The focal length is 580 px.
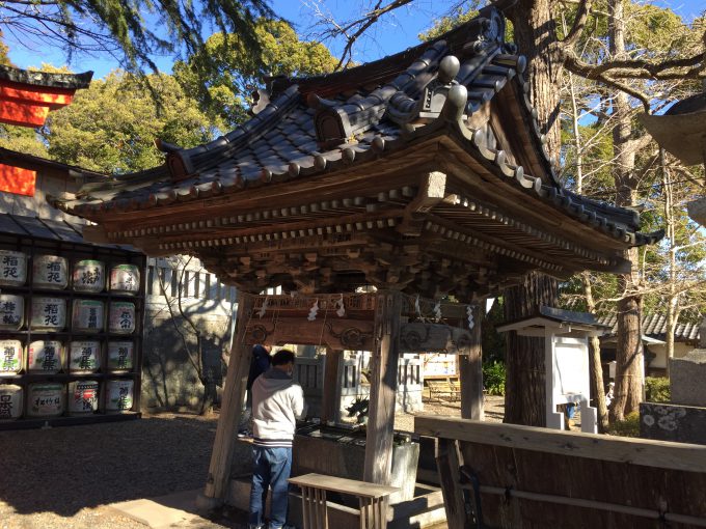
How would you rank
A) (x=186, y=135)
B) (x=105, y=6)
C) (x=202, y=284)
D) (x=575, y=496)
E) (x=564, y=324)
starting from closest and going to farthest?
1. (x=575, y=496)
2. (x=564, y=324)
3. (x=105, y=6)
4. (x=202, y=284)
5. (x=186, y=135)

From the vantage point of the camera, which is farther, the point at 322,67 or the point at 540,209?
the point at 322,67

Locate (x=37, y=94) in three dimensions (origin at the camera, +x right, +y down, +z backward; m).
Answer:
(-3.63, -1.96, -6.64)

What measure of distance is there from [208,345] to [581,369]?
8.70 metres

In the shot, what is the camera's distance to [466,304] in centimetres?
629

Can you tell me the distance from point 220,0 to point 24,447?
6847mm

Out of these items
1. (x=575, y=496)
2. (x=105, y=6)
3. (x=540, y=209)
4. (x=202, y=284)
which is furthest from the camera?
(x=202, y=284)

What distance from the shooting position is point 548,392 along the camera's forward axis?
5.59m

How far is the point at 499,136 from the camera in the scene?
18.0 ft

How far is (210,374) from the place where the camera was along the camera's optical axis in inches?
488

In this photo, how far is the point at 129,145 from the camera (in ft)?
74.7

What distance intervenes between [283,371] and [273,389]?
0.66 feet

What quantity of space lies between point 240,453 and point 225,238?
4494 mm

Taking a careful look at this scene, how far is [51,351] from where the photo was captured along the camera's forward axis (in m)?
9.88

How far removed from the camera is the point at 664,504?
276 centimetres

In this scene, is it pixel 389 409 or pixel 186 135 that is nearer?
pixel 389 409

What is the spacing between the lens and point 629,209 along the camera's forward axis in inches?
242

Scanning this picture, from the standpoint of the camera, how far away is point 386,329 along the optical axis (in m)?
5.09

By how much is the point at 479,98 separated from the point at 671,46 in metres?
8.90

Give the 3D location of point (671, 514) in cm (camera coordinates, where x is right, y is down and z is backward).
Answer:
(150, 119, -272)

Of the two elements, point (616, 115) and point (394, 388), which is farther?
point (616, 115)

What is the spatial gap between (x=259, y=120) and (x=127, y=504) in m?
4.35

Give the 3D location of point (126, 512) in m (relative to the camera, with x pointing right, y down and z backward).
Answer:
(-2.31, 2.53, -5.86)
